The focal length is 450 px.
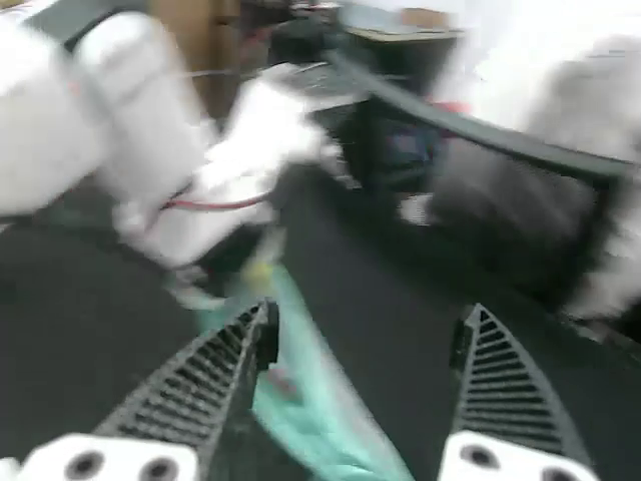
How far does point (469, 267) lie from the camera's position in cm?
53.4

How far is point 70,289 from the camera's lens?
1.475 feet

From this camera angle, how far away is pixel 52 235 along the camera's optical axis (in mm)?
512

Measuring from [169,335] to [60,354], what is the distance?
0.089 metres

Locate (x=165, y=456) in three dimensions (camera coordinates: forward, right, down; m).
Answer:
(0.073, -0.024, 0.035)

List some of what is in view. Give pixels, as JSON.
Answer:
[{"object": "pouch", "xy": [301, 402]}]

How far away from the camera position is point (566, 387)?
16.20 inches

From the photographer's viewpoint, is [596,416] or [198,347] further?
[596,416]

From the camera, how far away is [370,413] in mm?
372

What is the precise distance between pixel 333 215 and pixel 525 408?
51.3cm

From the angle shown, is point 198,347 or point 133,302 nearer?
point 198,347

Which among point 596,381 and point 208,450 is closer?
point 208,450

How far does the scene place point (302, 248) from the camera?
1.753 feet

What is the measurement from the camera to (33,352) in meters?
0.388

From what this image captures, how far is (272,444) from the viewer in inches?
13.52

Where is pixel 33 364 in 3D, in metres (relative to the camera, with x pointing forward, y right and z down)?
(0.379, -0.233, 0.108)

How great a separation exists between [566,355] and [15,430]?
0.476m
